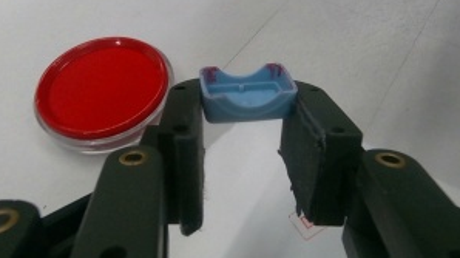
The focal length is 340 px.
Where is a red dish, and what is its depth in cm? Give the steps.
Pixel: (104, 93)
Edge pixels: (61, 141), (144, 41)
Span in pixels = sqrt((144 - 61)^2 + (141 - 41)^2) = 130 px
True span: about 7.6 cm
Depth = focal length * true span / span in pixels = 340 * 7.6 / 130 = 19.9 cm
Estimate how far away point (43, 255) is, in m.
0.063
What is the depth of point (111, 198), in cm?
6.5
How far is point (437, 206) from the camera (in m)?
0.063
